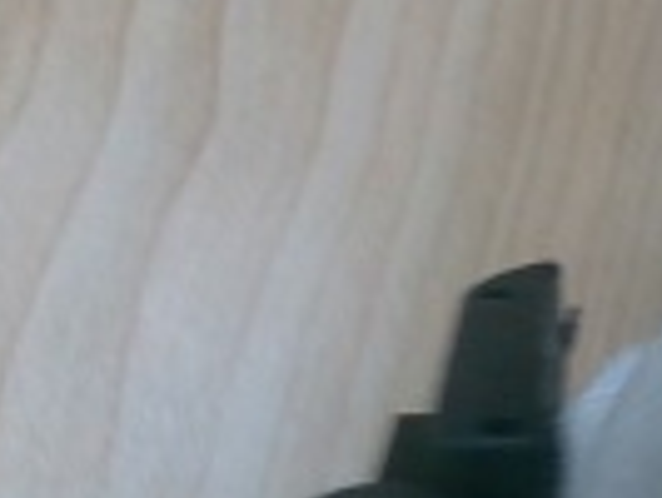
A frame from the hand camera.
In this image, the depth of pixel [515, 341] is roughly 9.7 cm.
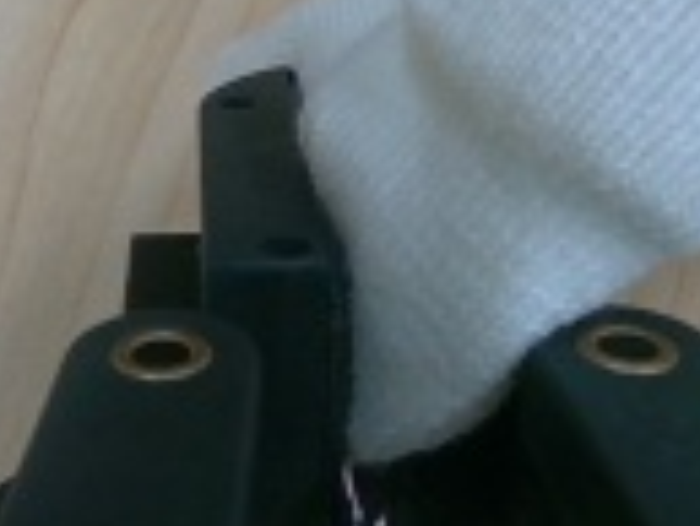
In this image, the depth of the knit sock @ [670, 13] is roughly 8.0 cm.
